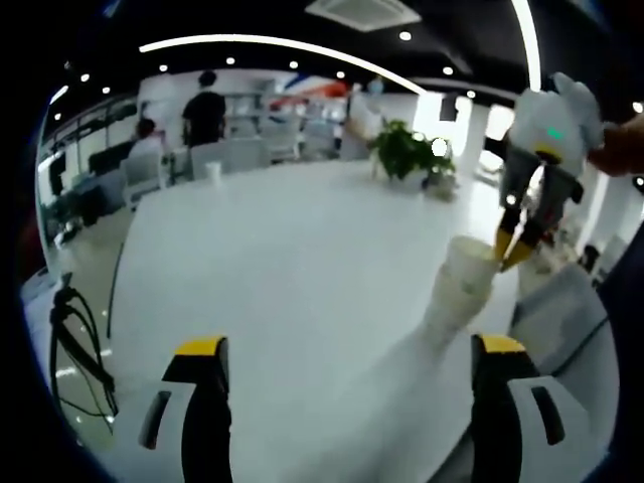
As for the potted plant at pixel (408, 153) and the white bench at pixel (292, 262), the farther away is the potted plant.
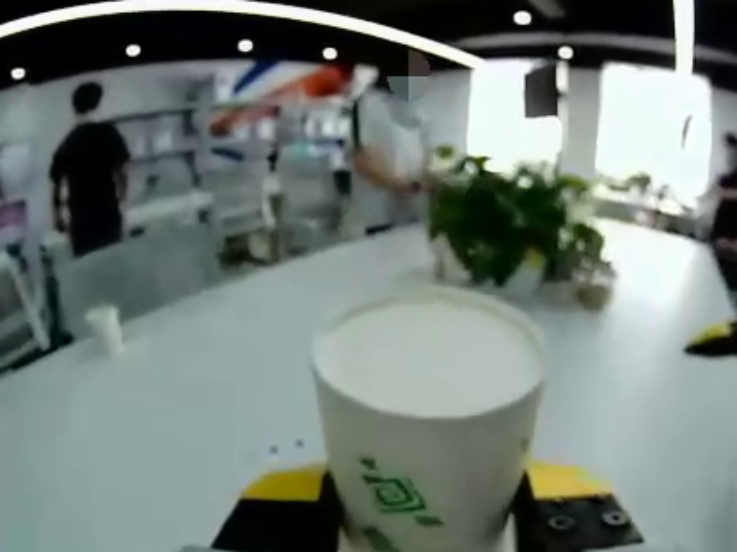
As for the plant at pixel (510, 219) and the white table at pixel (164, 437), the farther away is the plant.
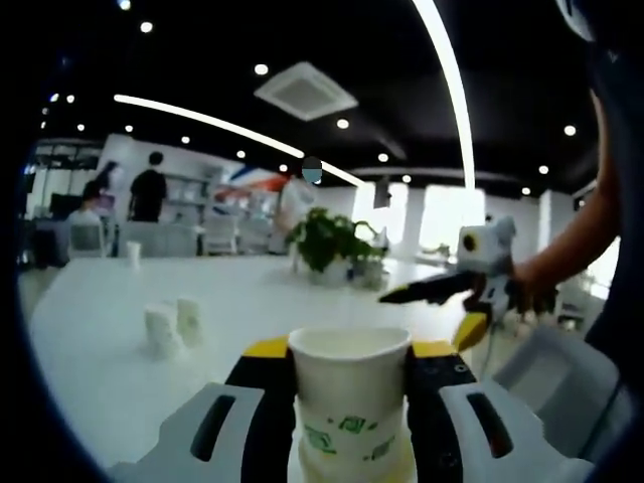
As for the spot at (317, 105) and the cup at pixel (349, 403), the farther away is the spot at (317, 105).
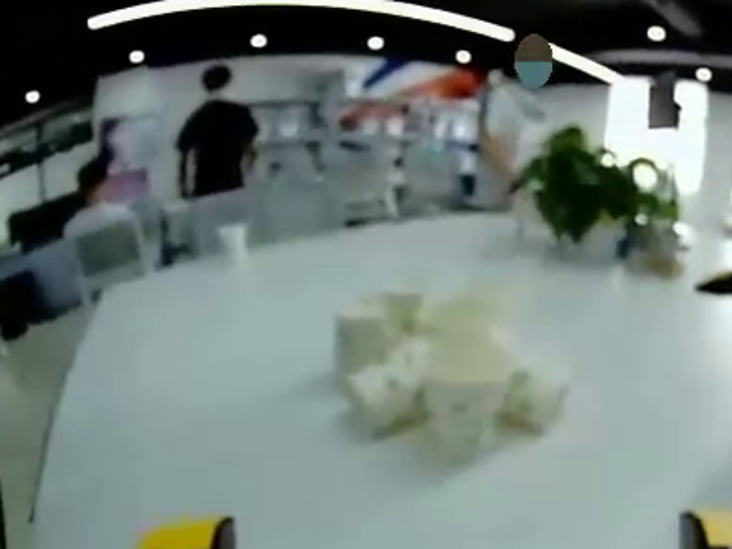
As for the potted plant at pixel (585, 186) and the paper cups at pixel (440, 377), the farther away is the potted plant.
